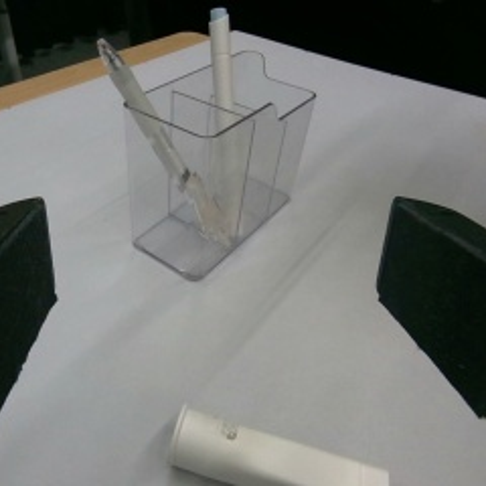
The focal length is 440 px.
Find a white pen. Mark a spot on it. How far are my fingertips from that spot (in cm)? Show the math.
Where the fingertips would meet: pixel (225, 251), depth ≈ 11.2 cm
White pen: pixel (191, 185), depth ≈ 23.8 cm
Forward = object depth - fingertip depth = 23.8 - 11.2 = 12.6 cm
Right of the fingertips ≈ -0.7 cm
Down from the fingertips ≈ -3.3 cm
Total distance = √(forward² + right² + down²) = √(12.6² + (-0.7)² + (-3.3)²) = 13.0 cm
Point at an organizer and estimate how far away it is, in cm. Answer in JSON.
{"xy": [237, 146], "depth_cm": 23.9}
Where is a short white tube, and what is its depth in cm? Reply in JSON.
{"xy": [229, 452], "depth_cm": 17.9}
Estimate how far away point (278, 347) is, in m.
0.245
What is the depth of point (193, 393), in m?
0.222
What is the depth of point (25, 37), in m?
2.279
